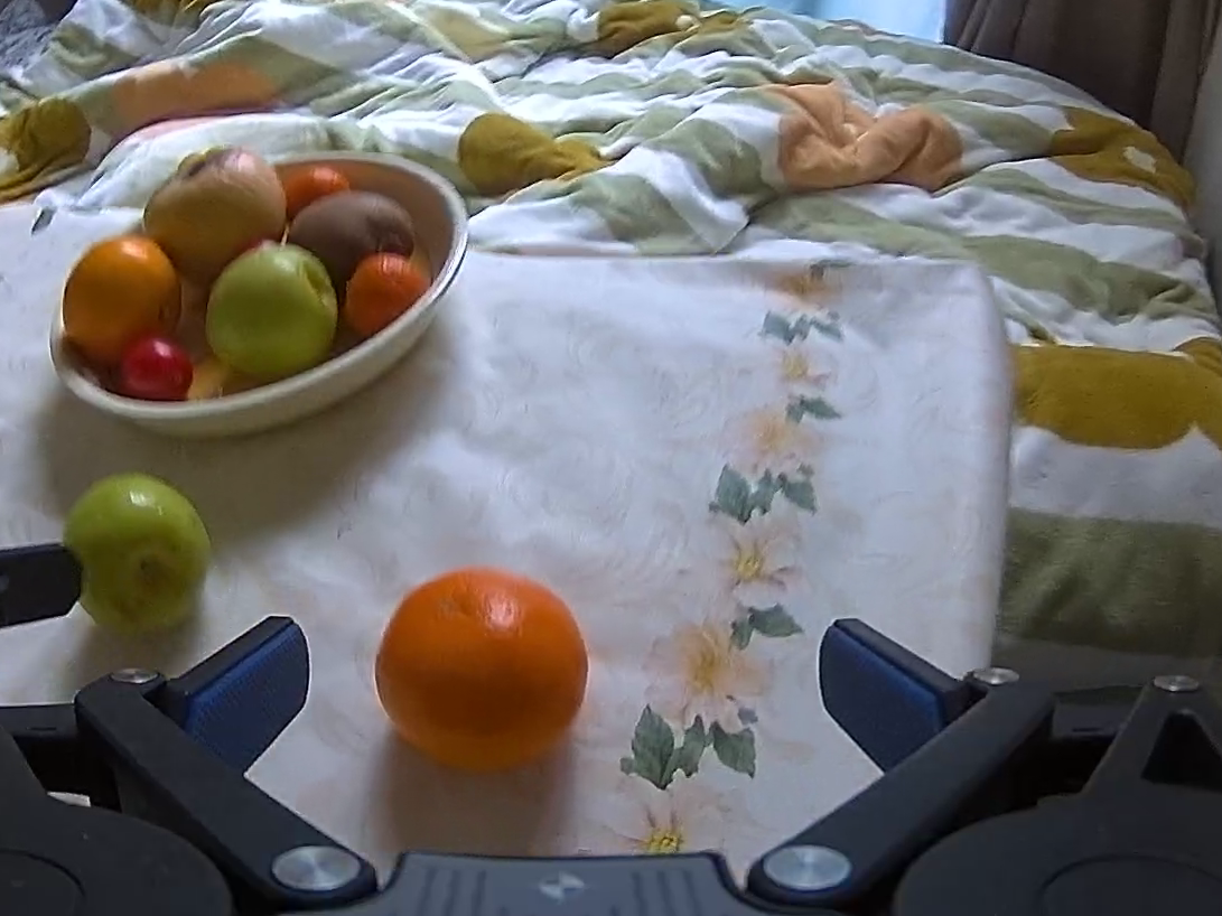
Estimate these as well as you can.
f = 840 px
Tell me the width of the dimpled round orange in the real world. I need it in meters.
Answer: 0.056 metres
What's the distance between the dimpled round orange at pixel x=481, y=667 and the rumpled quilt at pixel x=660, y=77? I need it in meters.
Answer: 0.927 metres
